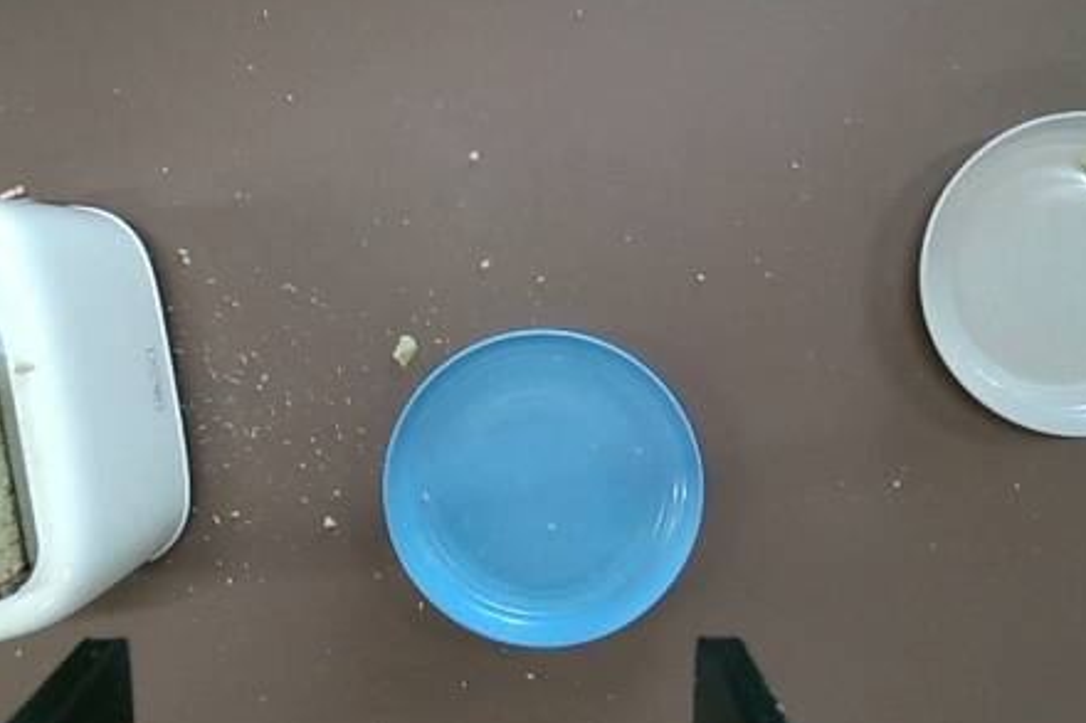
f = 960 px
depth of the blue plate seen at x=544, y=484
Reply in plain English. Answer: Along the camera's viewing axis, the blue plate seen at x=544, y=484 is 0.606 meters out.
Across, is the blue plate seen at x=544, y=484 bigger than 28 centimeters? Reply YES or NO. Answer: NO
